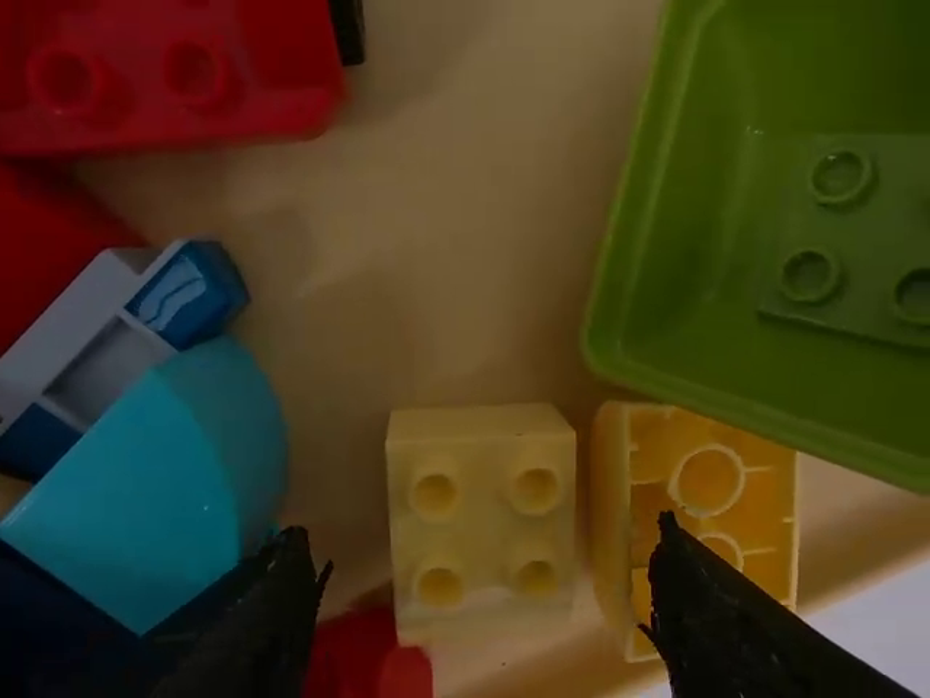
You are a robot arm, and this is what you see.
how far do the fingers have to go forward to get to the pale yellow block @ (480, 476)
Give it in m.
0.009 metres
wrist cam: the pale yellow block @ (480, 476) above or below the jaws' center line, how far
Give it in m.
0.011 metres up
